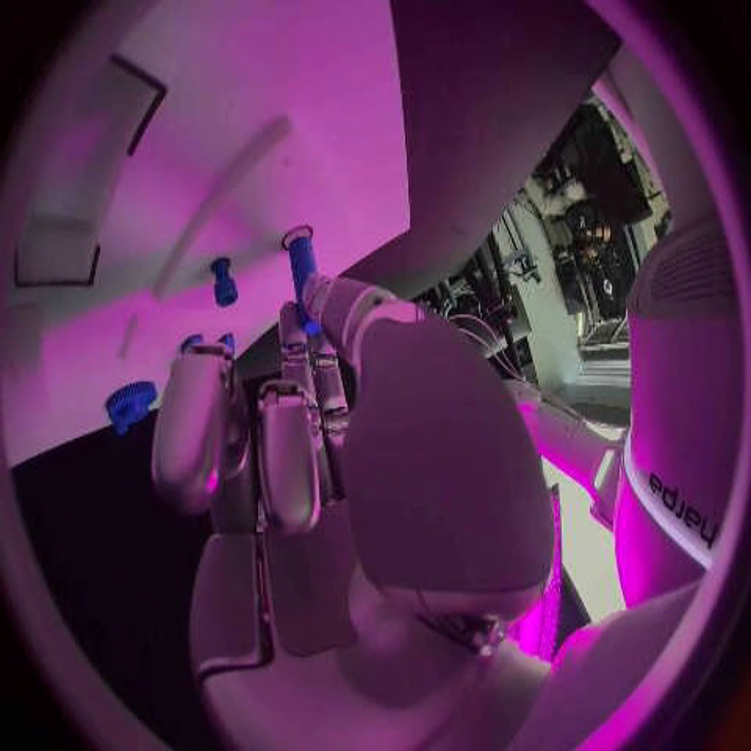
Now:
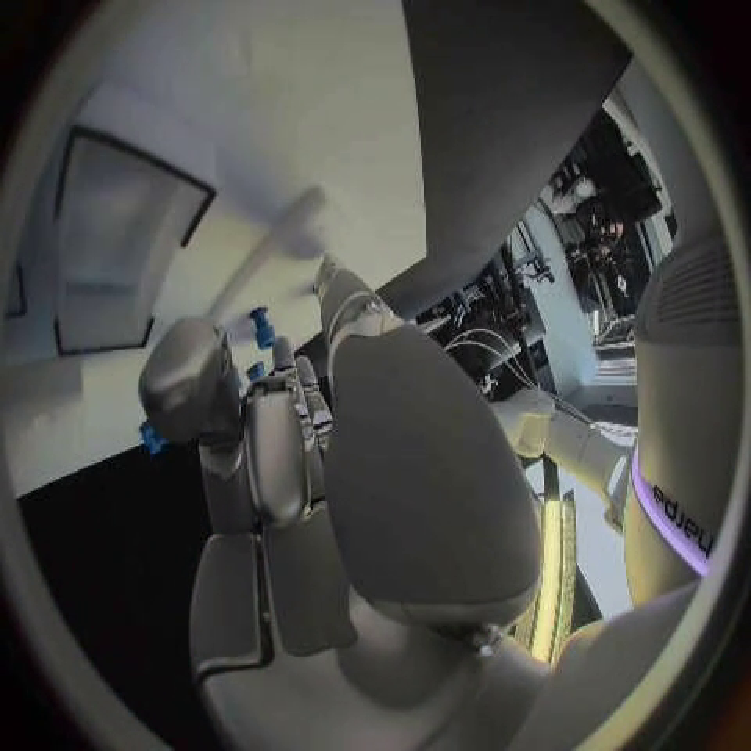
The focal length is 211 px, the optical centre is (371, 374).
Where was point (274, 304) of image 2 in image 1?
[237, 256]
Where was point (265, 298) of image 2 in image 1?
[227, 246]
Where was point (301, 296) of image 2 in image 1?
[268, 252]
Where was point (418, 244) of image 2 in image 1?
[402, 212]
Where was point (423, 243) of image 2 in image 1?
[407, 211]
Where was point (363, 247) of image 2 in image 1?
[340, 203]
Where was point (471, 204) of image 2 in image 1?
[458, 173]
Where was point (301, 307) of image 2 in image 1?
[268, 265]
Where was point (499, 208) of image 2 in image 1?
[488, 186]
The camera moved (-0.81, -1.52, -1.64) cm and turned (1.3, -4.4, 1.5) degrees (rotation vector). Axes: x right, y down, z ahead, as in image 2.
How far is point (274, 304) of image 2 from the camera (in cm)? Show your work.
In image 1: (237, 256)
Lens distortion: too large to triangulate
Estimated depth ≈ 13.3 cm
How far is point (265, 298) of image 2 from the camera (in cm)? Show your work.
In image 1: (227, 246)
Lens distortion: too large to triangulate
Estimated depth ≈ 11.9 cm
